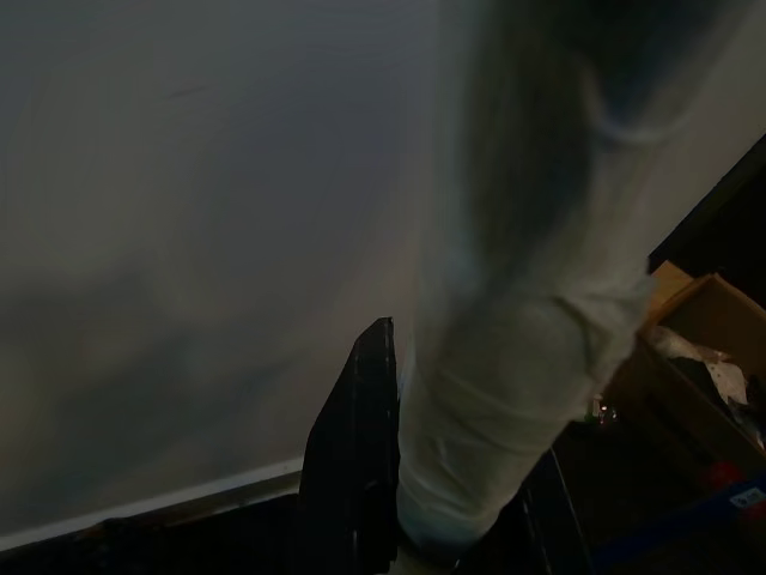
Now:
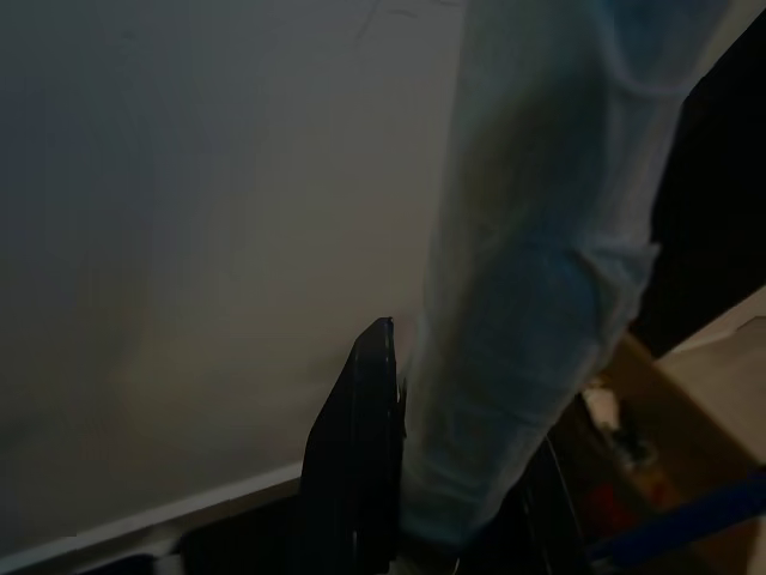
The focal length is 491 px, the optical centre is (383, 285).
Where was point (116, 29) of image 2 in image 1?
[371, 82]
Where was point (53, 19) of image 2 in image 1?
[336, 83]
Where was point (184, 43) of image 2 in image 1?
[412, 85]
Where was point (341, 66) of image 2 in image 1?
hidden
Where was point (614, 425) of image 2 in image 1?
[743, 401]
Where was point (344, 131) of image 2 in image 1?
hidden
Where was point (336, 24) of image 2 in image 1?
hidden
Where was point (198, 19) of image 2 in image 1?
[423, 67]
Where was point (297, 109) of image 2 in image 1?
hidden
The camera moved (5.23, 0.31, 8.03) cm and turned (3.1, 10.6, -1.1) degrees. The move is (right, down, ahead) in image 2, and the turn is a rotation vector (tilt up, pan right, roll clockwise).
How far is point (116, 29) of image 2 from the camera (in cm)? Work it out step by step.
Match in image 1: (371, 82)
Lens distortion: small
With the camera's turn undone = (371, 82) rotated by (-3.1, -10.6, 1.1) degrees = (284, 108)
Disparity in x = 284 - 116 = 168 px
Pixels from centre = 284 - 383 = -99 px
Depth = (focal length * move right - pixels from centre * move ahead) / disparity = (491 * 5.23 - (-99) * 8.03) / 168 = (2567.93 - (-794.97)) / 168 = 3362.9 / 168 = 20.0 cm
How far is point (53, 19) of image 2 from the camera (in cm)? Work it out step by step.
Match in image 1: (336, 83)
Lens distortion: small
With the camera's turn undone = (336, 83) rotated by (-3.1, -10.6, 1.1) degrees = (247, 105)
Disparity in x = 247 - 53 = 194 px
Pixels from centre = 247 - 383 = -136 px
Depth = (focal length * move right - pixels from centre * move ahead) / disparity = (491 * 5.23 - (-136) * 8.03) / 194 = (2567.93 - (-1092.08)) / 194 = 3660.01 / 194 = 18.9 cm
